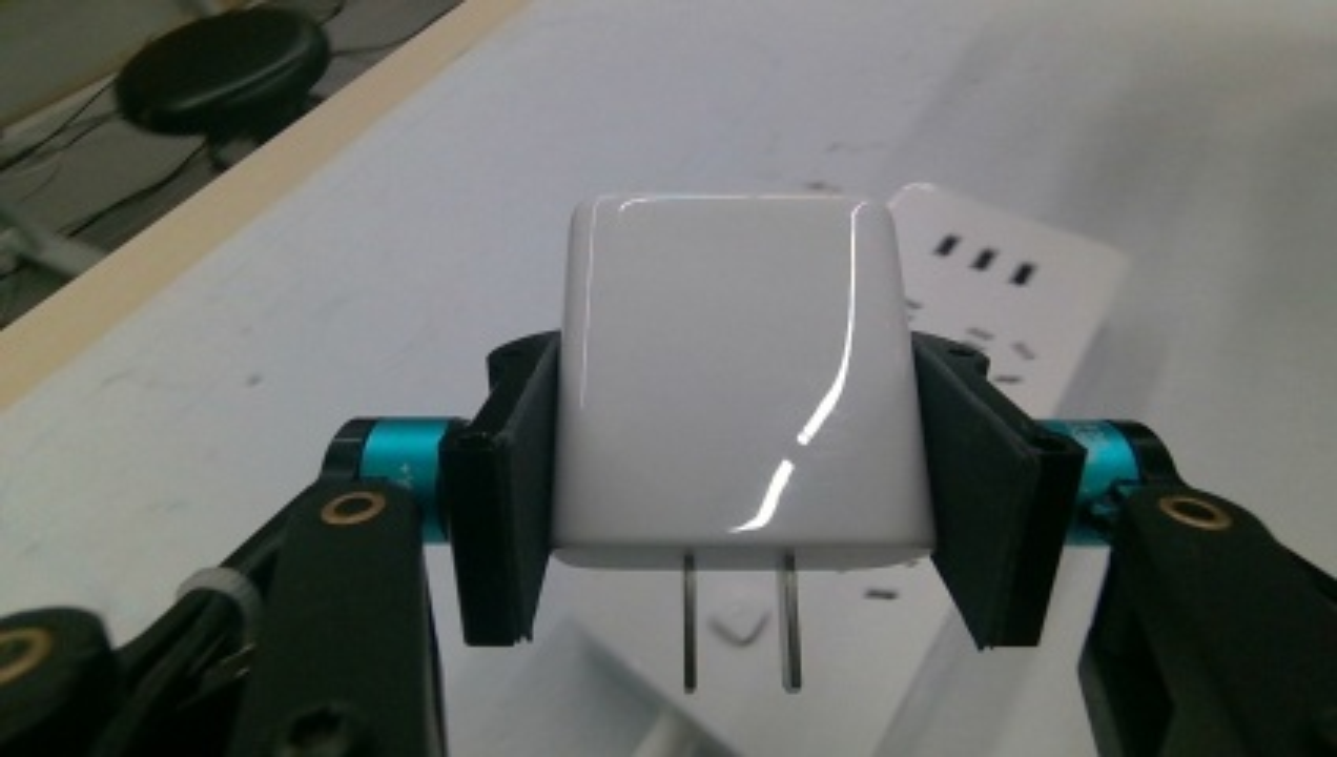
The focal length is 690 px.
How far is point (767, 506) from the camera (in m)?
0.089
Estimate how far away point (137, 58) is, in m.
1.094
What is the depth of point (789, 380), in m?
0.094
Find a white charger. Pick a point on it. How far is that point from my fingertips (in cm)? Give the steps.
Where the fingertips would meet: at (727, 423), depth ≈ 11.4 cm
White charger: at (739, 440), depth ≈ 9.2 cm
Forward = object depth − fingertip depth = 9.2 − 11.4 = -2.2 cm
Right of the fingertips ≈ 0.0 cm
Down from the fingertips ≈ 0.1 cm
Straight-line distance = √(forward² + right² + down²) = √((-2.2)² + 0.0² + 0.1²) = 2.2 cm
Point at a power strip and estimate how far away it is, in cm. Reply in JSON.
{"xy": [1010, 282], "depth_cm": 24.5}
